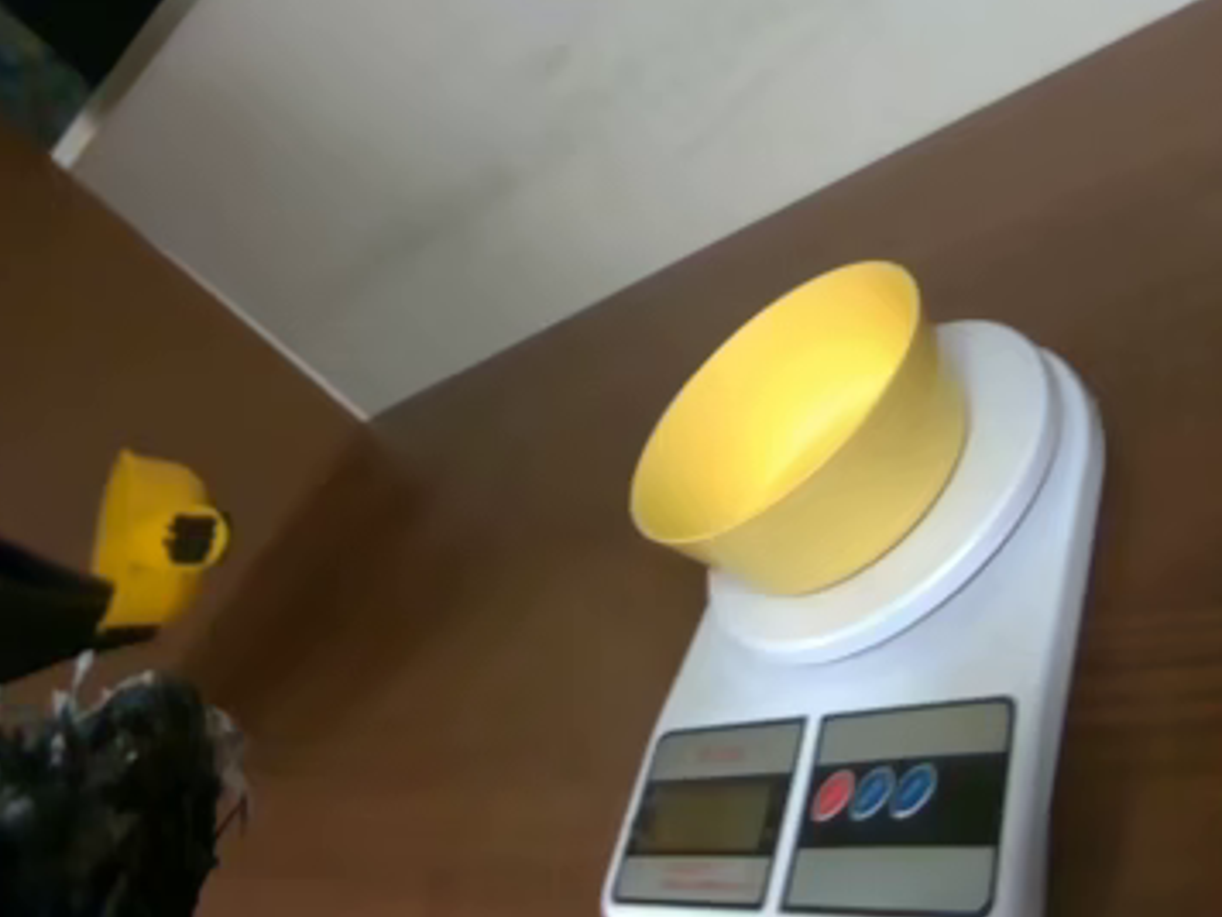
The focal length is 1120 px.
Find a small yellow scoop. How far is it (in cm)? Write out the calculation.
Position in the image: (166, 534)
Edge pixels: (96, 538), (222, 556)
Span in the image = √((222 - 96)² + (556 - 538)²) = 127 px
Actual span ≈ 4.6 cm
Depth = focal length × actual span / span in the image = 1120 × 4.6 / 127 = 40.6 cm
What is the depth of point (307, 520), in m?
1.00
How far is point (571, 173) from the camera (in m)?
0.81
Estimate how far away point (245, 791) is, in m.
0.64
